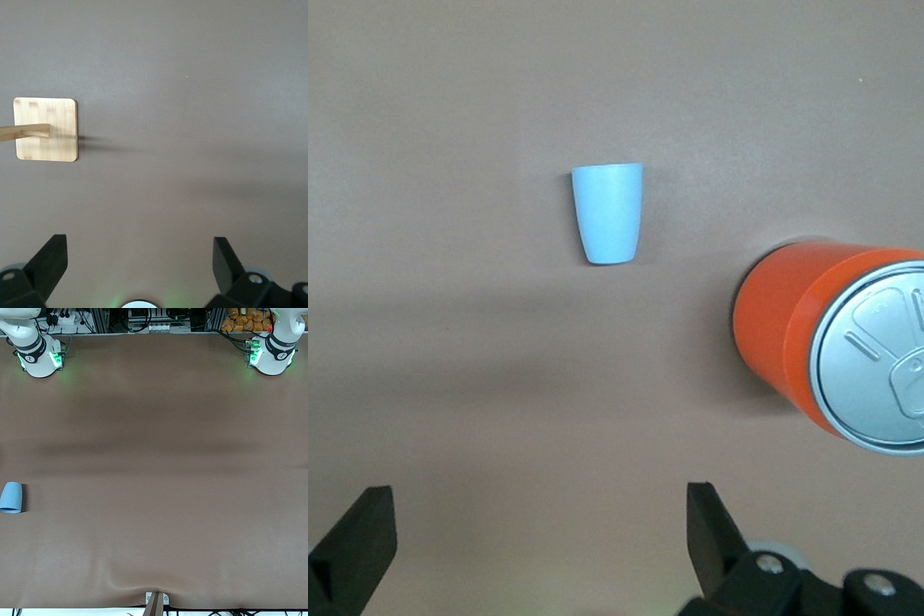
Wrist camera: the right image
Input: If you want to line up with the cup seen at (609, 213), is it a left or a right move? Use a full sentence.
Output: With the gripper as reference, the cup seen at (609, 213) sits to the right.
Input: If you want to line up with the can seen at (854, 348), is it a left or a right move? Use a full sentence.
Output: With the gripper as reference, the can seen at (854, 348) sits to the right.
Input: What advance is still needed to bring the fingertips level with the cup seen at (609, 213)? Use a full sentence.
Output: Looking down the gripper's axis, the fingertips are behind the cup seen at (609, 213) by 38.2 centimeters.
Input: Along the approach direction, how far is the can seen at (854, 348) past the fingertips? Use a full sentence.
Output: In the gripper's forward direction, the gap from the tips to the can seen at (854, 348) measures 24.1 centimeters.
